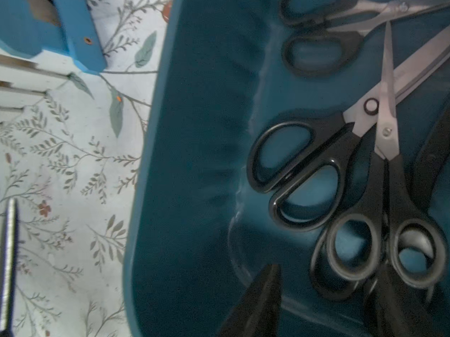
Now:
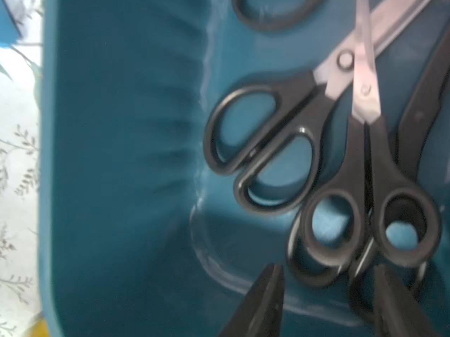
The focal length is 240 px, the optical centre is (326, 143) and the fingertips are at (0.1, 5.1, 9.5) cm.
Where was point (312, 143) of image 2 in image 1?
[338, 173]
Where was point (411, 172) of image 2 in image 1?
[423, 205]
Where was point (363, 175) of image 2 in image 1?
[381, 203]
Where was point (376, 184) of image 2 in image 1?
[392, 213]
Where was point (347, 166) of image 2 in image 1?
[368, 195]
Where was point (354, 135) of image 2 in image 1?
[375, 168]
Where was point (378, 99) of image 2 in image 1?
[397, 140]
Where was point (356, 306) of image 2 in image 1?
[369, 324]
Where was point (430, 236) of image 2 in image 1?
[438, 262]
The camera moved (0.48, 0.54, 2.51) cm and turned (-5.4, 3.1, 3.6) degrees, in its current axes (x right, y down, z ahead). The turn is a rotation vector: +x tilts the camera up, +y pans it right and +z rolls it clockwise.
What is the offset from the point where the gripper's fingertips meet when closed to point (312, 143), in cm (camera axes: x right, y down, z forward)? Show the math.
In image 1: (338, 173)
Lens distortion: small, but non-square pixels can throw off triangulation
Estimated depth: about 12.7 cm
Right of the camera = (x - centre x) * depth / focal length = (312 - 326) * 12.7 / 240 = -0.7 cm
Down from the camera = (y - centre y) * depth / focal length = (143 - 143) * 12.7 / 240 = 0.0 cm
From the fingertips = (right, down, depth) - fingertips = (-0.7, 0.0, 12.7) - (0.1, 5.1, 9.5) = (-0.8, -5.1, 3.2) cm
Between the fingers? no
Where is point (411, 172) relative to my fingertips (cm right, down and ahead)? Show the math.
In image 1: (423, 205)
Lens distortion: small
Without the rotation = (423, 205) rotated by (5.4, -3.1, -3.6) degrees = (409, 175)
Shift in y = 175 - 172 = 3 px, too small to triangulate
Estimated depth: about 11.9 cm
Right of the camera = (x - centre x) * depth / focal length = (411 - 326) * 11.9 / 240 = 4.2 cm
Down from the camera = (y - centre y) * depth / focal length = (172 - 143) * 11.9 / 240 = 1.4 cm
From the fingertips = (right, down, depth) - fingertips = (4.2, 1.4, 11.9) - (0.1, 5.1, 9.5) = (4.1, -3.7, 2.4) cm
Between the fingers? no
